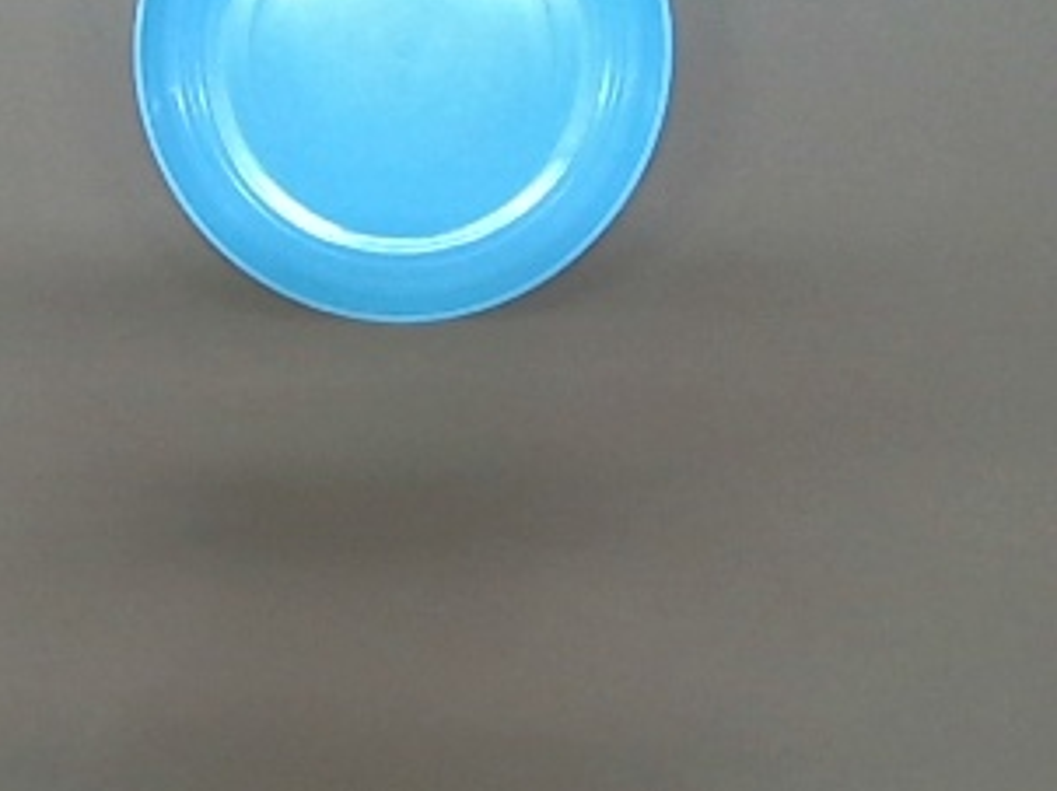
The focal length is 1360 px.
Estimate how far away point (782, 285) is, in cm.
53.3
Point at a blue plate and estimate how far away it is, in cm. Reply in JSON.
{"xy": [407, 29], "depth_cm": 51.5}
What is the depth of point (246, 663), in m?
0.576
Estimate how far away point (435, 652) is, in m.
0.571
